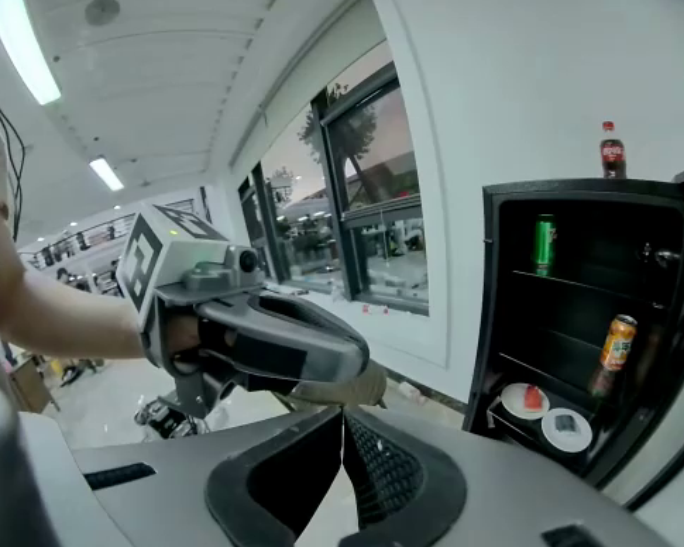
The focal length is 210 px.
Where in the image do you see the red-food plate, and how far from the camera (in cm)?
[523,399], 43.7 cm

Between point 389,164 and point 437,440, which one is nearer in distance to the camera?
point 437,440

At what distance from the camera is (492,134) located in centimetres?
57.1

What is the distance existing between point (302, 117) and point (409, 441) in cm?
224.5

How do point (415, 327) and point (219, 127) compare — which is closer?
point (415, 327)

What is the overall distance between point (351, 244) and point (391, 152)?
769 mm

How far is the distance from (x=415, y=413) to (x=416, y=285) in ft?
2.689

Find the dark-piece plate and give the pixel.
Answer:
(569, 429)

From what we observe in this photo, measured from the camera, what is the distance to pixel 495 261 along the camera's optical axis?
0.373 meters

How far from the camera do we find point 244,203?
3492 mm

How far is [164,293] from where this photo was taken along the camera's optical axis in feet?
0.312

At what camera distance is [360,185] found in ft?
4.963

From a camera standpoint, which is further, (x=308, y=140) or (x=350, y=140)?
(x=308, y=140)

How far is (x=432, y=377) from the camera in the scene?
1.014 m

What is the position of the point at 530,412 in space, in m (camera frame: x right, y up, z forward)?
(0.521, -0.360, 0.387)

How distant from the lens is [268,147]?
226.3 centimetres

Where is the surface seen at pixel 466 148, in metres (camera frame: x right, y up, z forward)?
(0.435, 0.458, 0.660)

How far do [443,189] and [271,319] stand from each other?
2.838 feet

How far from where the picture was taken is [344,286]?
71.92 inches
